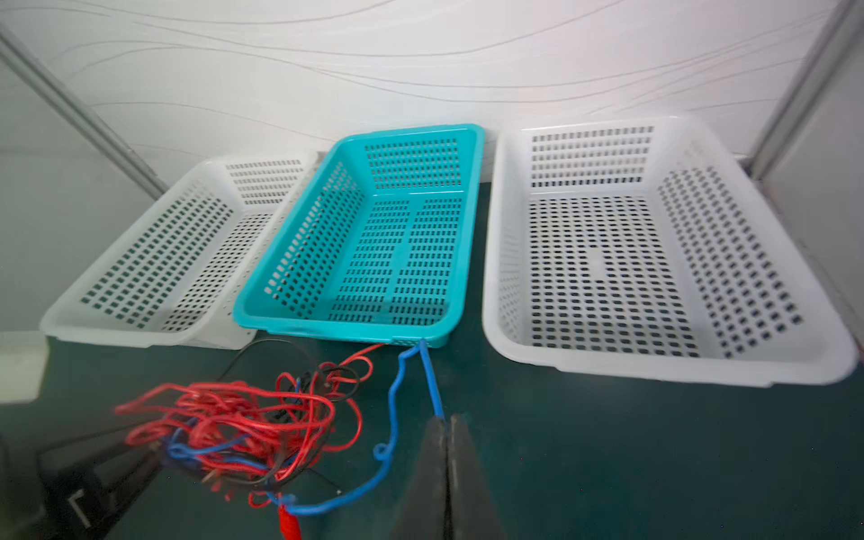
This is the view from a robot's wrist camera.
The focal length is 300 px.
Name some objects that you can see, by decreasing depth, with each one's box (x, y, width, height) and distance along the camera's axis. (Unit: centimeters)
white plastic basket: [40, 150, 277, 199]; 51.5 cm
teal plastic basket: [234, 125, 251, 221]; 50.4 cm
white plastic basket: [483, 117, 373, 269]; 40.8 cm

